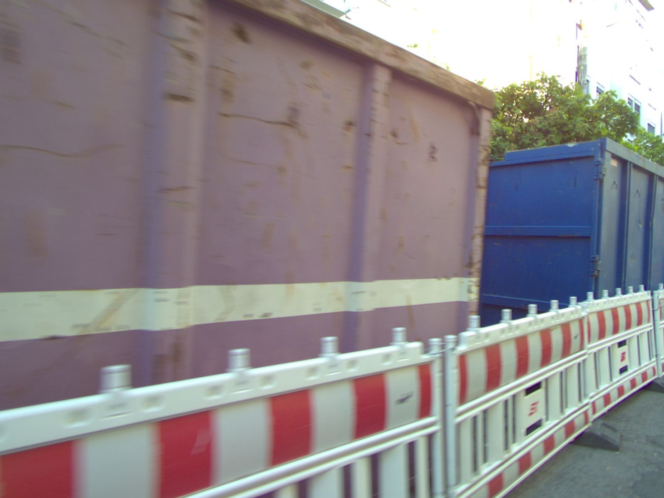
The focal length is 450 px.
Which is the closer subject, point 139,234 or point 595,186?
point 139,234

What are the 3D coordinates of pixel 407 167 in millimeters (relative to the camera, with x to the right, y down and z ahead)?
(430, -443, 2548)

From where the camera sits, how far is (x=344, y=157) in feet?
7.40

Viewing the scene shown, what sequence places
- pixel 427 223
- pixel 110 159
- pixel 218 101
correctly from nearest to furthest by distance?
pixel 110 159
pixel 218 101
pixel 427 223

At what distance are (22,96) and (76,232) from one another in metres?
0.43

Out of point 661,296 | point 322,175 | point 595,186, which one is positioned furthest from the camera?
point 661,296

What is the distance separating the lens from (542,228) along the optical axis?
15.2 ft

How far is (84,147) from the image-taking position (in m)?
1.55

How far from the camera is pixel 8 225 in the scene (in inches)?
56.4

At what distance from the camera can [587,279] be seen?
4.34 meters

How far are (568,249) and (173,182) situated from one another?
161 inches

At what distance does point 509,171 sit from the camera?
16.3 ft

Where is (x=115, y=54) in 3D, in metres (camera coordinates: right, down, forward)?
(-0.75, -0.65, 1.60)

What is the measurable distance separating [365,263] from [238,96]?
1037mm

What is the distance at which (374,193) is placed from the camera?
2350 mm

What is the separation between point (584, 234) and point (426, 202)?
2.57 m

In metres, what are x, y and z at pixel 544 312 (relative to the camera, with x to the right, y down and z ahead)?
(2.23, 0.64, 4.66)

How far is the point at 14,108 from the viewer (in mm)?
1420

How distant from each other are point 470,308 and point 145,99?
4.53m

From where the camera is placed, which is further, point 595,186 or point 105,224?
point 595,186

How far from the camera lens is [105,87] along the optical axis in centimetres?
157

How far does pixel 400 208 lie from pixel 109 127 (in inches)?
60.3
